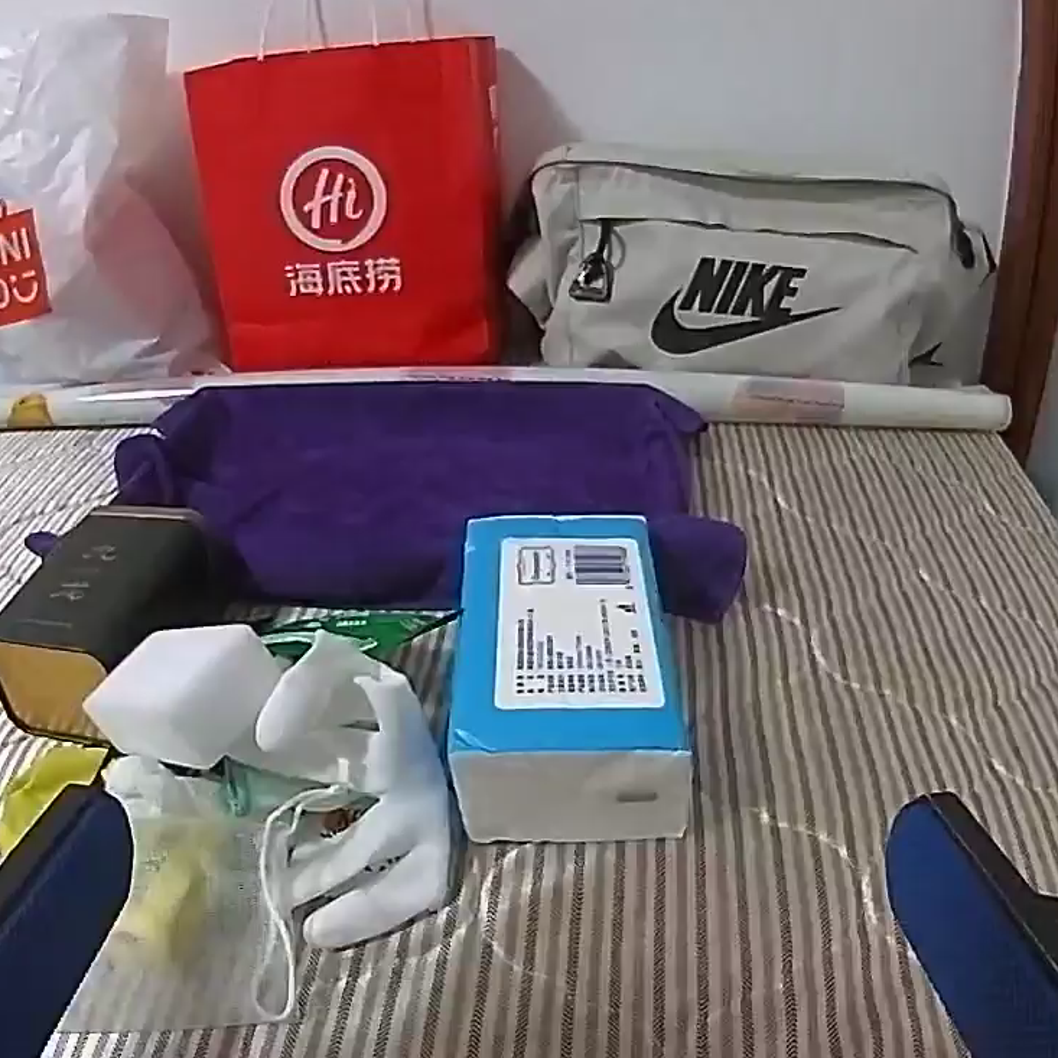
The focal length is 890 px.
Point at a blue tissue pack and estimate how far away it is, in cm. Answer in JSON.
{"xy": [567, 739], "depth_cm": 31.6}
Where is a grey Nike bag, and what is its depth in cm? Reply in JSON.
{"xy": [656, 257], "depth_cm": 63.5}
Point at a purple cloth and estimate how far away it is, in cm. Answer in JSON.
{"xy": [344, 491], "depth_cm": 57.4}
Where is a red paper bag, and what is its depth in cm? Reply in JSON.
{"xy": [351, 166], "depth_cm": 63.0}
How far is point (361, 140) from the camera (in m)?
0.62
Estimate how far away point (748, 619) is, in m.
0.46
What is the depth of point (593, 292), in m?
0.66
